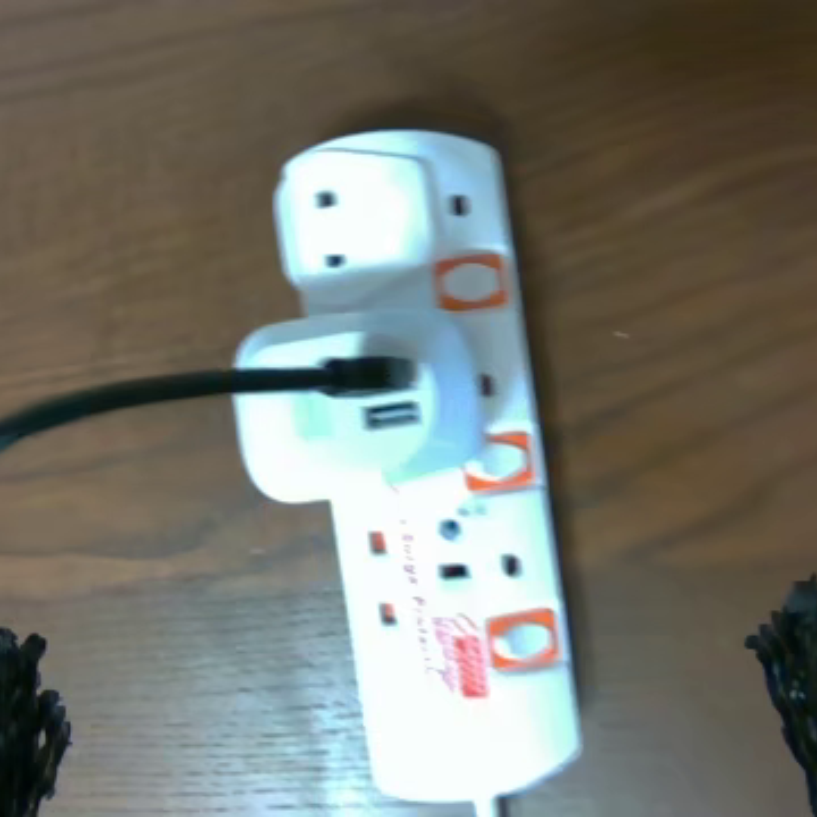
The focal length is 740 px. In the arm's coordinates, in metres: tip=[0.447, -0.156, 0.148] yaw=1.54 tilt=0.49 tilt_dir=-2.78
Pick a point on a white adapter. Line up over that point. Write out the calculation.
White adapter: at (418, 457)
Spot straight below the gripper: (462, 531)
Error right in the picture ≈ -0.008 m
Error up in the picture ≈ 0.024 m
Picture right, in the arm's axes = (cos(yaw), sin(yaw)) = (cos(1.54), sin(1.54)) = (0.031, 1.000)
Picture up, in the arm's axes = (-sin(yaw), cos(yaw)) = (-1.000, 0.031)
Move = error right · picture right + error up · picture up = -0.008 · (0.031, 1.000) + 0.024 · (-1.000, 0.031) = (-0.024, -0.007) m
New position = tip + move = (0.447, -0.156) + (-0.024, -0.007) = (0.423, -0.163) m
Length of the move = √((-0.024)² + (-0.007)²) = 0.025 m
Lined up to begin with (within 0.02 m)? 0.025 ≥ 0.02, so no
